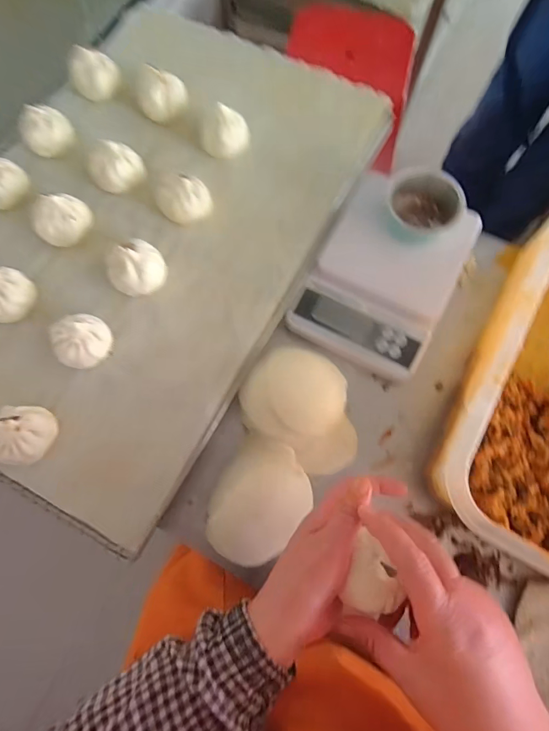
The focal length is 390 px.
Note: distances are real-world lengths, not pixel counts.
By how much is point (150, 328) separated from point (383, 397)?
0.867ft

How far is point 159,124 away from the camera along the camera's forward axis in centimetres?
48.6

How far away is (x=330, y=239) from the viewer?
44.4cm

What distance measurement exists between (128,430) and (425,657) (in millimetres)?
301

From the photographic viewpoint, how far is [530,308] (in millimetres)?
328

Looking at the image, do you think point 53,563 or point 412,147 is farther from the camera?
point 412,147

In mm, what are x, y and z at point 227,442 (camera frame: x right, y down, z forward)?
(-51, 84, 423)

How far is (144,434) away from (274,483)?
0.138 meters

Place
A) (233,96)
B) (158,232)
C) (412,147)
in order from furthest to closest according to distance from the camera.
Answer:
1. (412,147)
2. (233,96)
3. (158,232)

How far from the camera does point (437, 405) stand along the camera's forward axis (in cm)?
44.0

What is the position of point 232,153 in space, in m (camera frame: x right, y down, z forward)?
(-0.049, -0.248, 0.456)

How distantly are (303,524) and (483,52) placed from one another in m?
2.242

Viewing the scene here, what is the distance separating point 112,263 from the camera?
1.306 feet

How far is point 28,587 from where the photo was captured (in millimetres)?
1152

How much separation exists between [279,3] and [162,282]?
1.554 meters

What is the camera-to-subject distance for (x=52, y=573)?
1172 millimetres

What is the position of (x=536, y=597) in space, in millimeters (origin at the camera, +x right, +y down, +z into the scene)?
(244, 217, 363)

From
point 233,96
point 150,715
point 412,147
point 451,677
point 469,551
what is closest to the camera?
point 451,677

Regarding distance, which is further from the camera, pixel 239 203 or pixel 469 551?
pixel 239 203

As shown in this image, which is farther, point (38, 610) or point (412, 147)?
point (412, 147)

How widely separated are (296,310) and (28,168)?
0.362 metres

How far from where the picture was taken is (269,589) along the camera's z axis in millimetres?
273

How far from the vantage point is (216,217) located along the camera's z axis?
447mm
